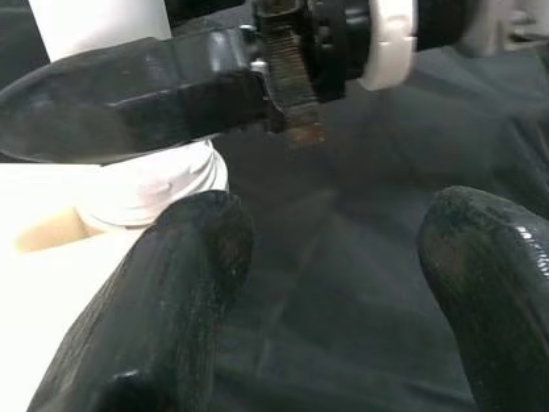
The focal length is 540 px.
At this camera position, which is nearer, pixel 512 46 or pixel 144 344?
pixel 144 344

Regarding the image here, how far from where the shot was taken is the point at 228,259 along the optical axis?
0.295 feet

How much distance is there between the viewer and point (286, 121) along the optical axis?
0.13 metres

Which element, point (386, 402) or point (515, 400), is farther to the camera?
point (386, 402)

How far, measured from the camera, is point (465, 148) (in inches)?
11.33

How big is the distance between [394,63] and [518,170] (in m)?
0.16

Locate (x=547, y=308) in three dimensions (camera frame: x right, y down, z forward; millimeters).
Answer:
(32, 12, 61)

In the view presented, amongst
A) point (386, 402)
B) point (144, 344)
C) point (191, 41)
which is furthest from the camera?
point (386, 402)

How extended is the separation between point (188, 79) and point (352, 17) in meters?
0.04

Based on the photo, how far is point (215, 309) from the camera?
3.10 inches

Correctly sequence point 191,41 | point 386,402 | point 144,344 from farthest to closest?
point 386,402
point 191,41
point 144,344

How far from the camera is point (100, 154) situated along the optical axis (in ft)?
0.44

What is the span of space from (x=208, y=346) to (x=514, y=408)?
40 mm

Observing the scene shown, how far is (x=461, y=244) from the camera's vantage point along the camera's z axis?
0.268 feet

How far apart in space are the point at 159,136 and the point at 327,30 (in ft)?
0.16

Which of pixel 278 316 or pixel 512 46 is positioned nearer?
pixel 512 46

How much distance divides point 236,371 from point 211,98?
0.13 m

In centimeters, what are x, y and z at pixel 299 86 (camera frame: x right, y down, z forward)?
(0.6, -2.9, 13.0)

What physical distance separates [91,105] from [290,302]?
0.467 feet

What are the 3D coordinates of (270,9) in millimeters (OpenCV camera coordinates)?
(-1, -48, 130)

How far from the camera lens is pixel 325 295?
24.1 centimetres

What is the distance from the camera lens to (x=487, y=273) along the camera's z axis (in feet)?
0.24

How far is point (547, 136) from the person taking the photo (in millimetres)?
288
